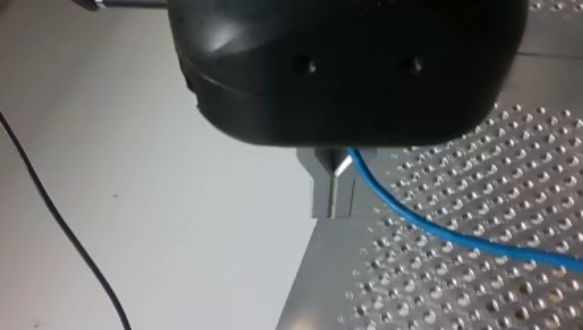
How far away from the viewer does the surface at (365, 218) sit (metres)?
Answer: about 0.417 metres
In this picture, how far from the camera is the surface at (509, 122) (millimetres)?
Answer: about 433 millimetres
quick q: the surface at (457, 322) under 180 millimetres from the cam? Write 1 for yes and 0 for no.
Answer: 0
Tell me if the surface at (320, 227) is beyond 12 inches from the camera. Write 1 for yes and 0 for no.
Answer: 1
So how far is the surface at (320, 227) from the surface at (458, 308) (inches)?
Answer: about 5.1 inches
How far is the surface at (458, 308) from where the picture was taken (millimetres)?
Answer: about 353 millimetres
